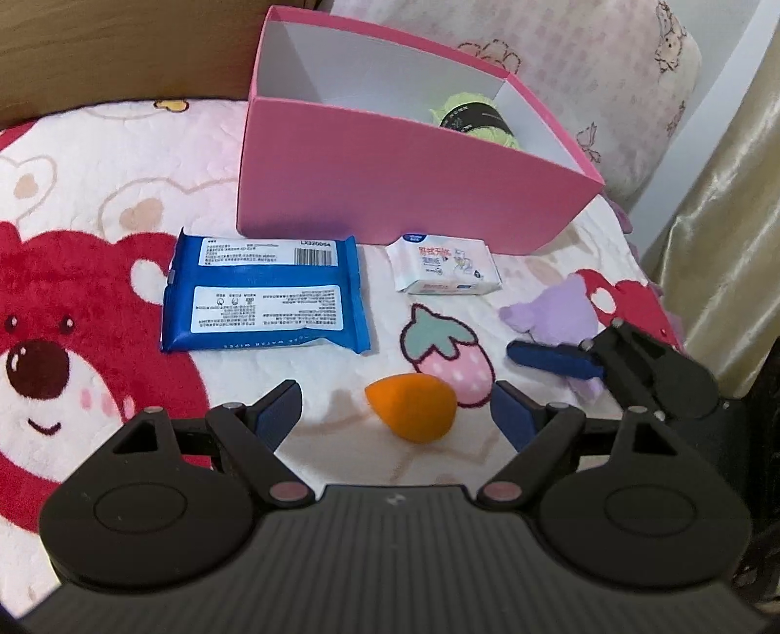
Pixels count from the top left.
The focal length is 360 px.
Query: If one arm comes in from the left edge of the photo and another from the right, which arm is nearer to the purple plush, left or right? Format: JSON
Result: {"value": "right"}
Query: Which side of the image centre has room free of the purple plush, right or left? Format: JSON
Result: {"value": "left"}
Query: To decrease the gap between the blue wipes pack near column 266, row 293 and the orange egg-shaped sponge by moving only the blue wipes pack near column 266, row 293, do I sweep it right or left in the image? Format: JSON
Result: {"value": "right"}
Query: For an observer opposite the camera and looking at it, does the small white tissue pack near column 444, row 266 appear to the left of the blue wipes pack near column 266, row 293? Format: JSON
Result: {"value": "yes"}
